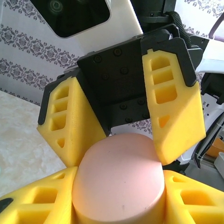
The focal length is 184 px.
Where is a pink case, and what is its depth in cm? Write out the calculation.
Position in the image: (119, 182)
Opposite edges: (74, 178), (164, 178)
Span in pixels = 164 - 74 = 90 px
Actual span ≈ 4.0 cm
Depth = focal length * actual span / span in pixels = 184 * 4.0 / 90 = 8.2 cm
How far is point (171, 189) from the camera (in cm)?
7.5
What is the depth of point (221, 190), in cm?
74.1
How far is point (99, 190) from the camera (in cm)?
7.6
